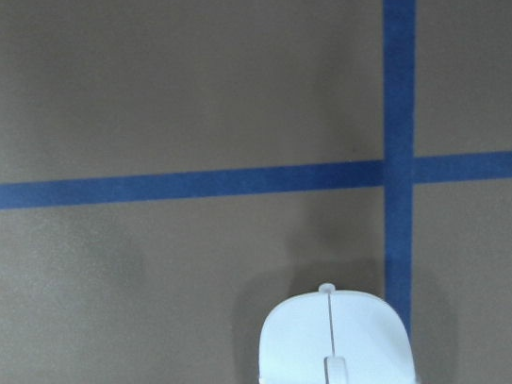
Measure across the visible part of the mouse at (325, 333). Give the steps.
Physical size ≈ 5.2 cm
Edge pixels: (260, 333), (406, 333)
Size in pixels = 406 − 260 = 146 px
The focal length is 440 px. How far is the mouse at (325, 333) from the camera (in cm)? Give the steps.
Distance = focal length × physical size ÷ size in pixels = 440 × 5.2 ÷ 146 = 15.7 cm
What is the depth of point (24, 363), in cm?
19.0
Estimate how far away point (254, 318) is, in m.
0.180
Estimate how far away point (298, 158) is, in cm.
15.6
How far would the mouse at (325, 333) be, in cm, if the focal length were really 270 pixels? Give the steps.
Distance = focal length × physical size ÷ size in pixels = 270 × 5.2 ÷ 146 = 9.6 cm
